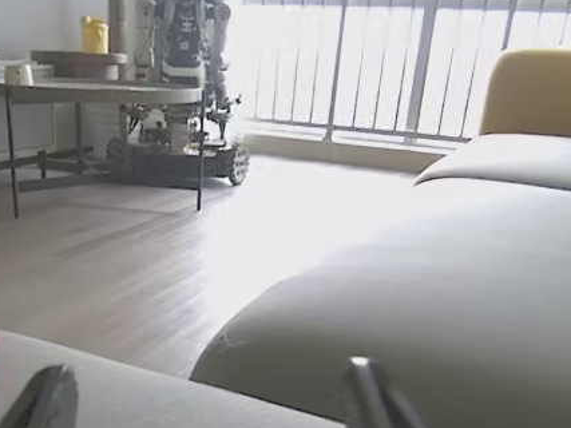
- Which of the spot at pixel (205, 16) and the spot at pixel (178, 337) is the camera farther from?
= spot at pixel (205, 16)
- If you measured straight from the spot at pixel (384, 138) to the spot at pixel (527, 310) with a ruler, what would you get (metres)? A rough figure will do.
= 3.1
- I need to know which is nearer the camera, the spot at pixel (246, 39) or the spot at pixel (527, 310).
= spot at pixel (527, 310)
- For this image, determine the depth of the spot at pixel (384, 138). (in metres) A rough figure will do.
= 3.8
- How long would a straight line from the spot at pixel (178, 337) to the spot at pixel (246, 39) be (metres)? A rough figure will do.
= 2.8
